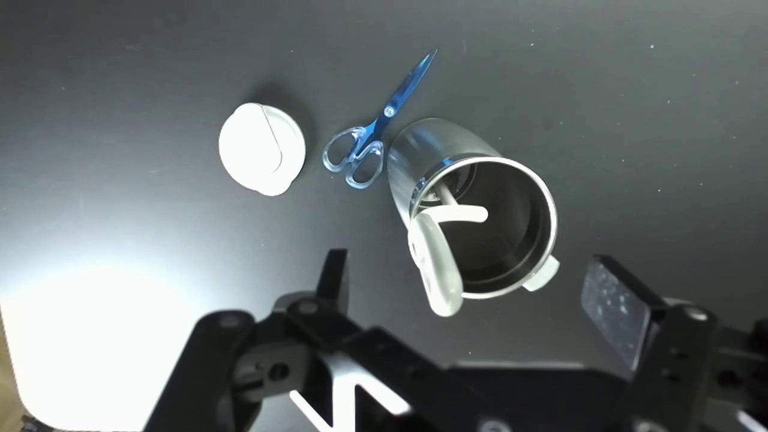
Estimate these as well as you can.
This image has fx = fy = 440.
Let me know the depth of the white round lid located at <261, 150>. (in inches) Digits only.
17.7
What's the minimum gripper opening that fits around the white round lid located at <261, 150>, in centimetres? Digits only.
8.9
